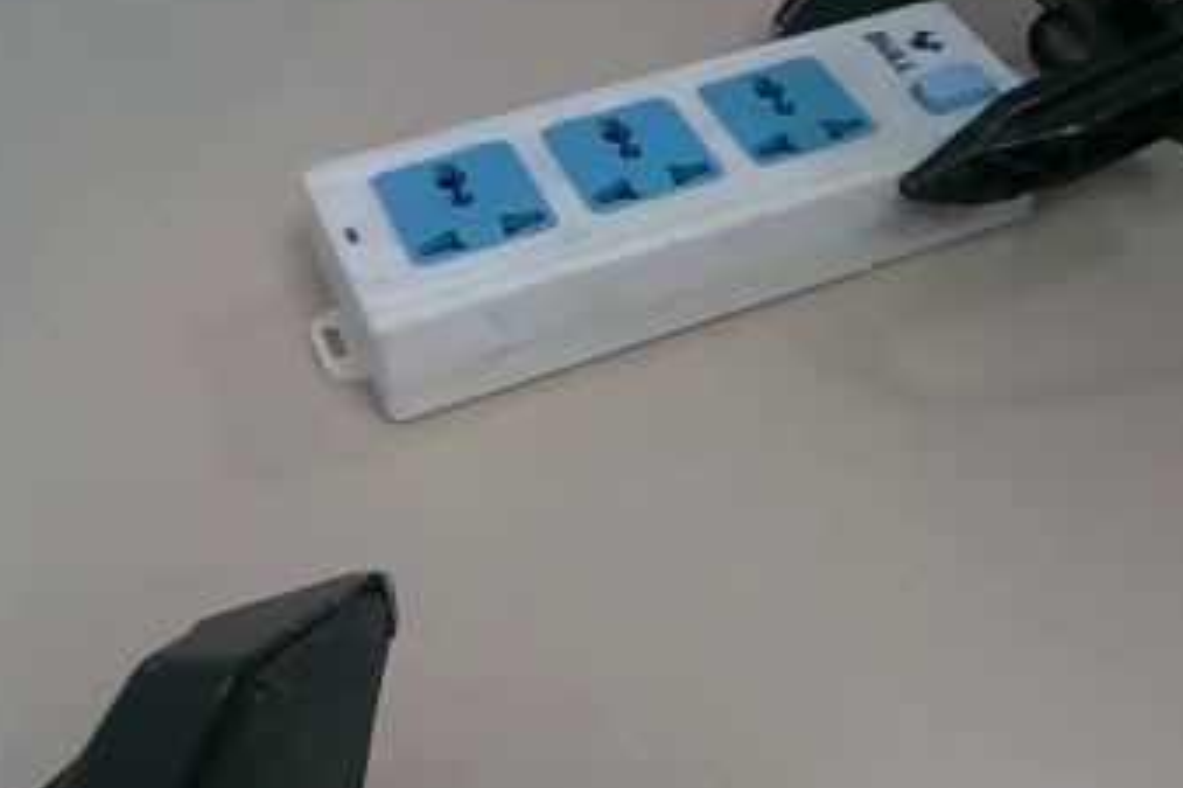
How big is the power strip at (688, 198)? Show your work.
Real span ≈ 15.7 cm
Opposite edges: (335, 300), (971, 118)
Span in pixels = √((971 - 335)² + (300 - 118)²) = 662 px
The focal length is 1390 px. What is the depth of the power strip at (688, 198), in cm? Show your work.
Depth = focal length · real span / span in pixels = 1390 · 15.7 / 662 = 33.0 cm
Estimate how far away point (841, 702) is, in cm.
27.2
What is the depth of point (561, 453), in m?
0.305
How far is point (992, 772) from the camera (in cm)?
26.5
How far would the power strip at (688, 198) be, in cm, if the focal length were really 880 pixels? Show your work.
Depth = focal length · real span / span in pixels = 880 · 15.7 / 662 = 20.9 cm
